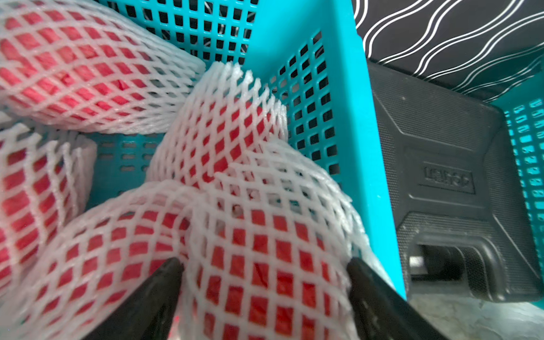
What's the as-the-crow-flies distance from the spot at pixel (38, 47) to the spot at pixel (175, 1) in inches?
approximately 3.2 inches
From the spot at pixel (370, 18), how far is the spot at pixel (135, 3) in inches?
approximately 7.6 inches
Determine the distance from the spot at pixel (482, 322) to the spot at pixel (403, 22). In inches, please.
approximately 12.7 inches
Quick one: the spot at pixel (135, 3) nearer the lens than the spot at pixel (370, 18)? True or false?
true
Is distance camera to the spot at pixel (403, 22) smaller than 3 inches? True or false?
false
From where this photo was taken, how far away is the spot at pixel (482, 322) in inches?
approximately 10.2 inches
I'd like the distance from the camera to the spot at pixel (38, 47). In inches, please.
approximately 3.9 inches
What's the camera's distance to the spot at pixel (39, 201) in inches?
approximately 3.8 inches
